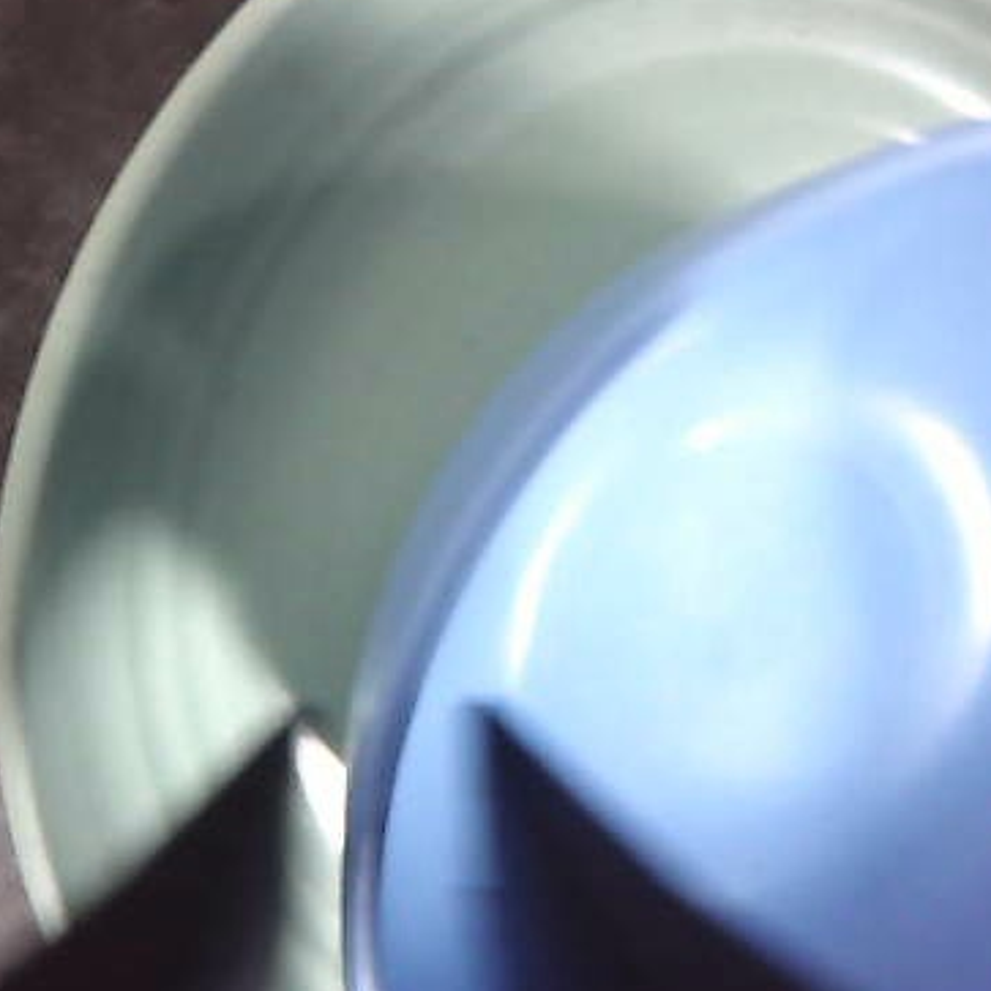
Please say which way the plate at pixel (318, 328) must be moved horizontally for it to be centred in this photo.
right
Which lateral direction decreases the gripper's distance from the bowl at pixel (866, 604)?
right
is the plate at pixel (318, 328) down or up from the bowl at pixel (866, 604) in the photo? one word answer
up
